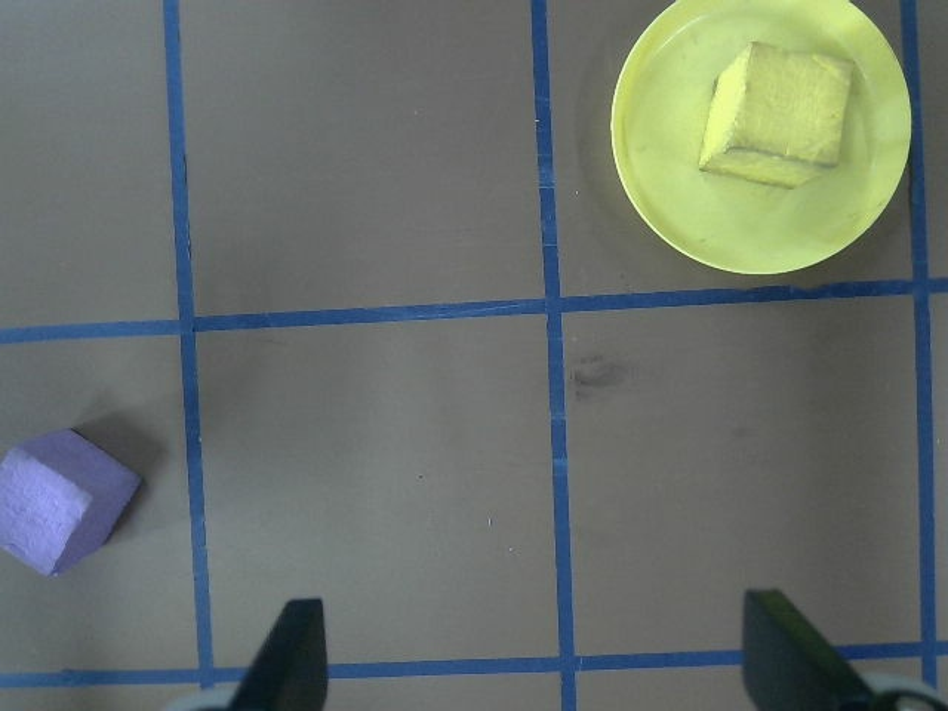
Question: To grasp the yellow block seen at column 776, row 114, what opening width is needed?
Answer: 7.6 cm

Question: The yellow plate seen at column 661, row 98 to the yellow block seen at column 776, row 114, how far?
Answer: 8.0 cm

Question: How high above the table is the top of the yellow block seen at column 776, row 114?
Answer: 6.1 cm

